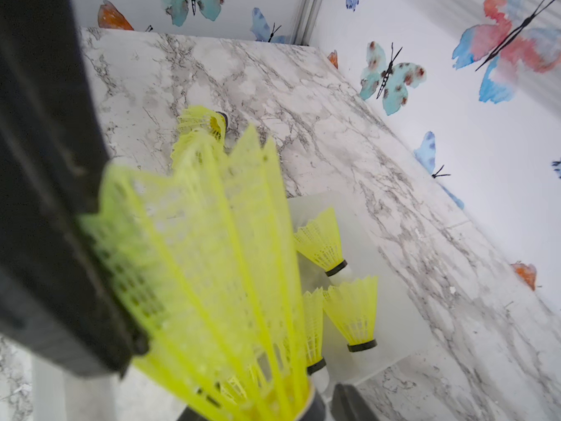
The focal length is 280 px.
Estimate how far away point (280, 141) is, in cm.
42.9
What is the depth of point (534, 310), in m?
0.382
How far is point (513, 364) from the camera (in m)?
0.325
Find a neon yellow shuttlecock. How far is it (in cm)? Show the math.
Position in the image: (349, 299)
Opposite edges: (350, 282), (350, 350)
Apparent size = 350 - 282 = 68 px
Actual size ≈ 6.0 cm
Distance from the camera = focal length * actual size / apparent size = 280 * 6.0 / 68 = 24.7 cm
